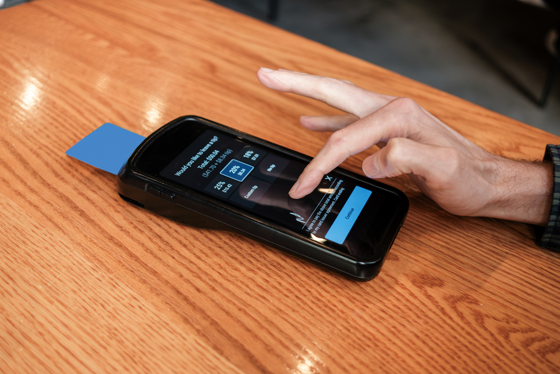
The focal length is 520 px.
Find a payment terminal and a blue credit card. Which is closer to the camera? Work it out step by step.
Payment terminal: at (260, 197), depth ≈ 29.4 cm
Blue credit card: at (106, 147), depth ≈ 32.6 cm
Depths: 29.4 < 32.6
Closer to the camera: payment terminal
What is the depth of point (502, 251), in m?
0.296
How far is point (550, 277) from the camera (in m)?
0.285
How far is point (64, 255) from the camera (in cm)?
27.5
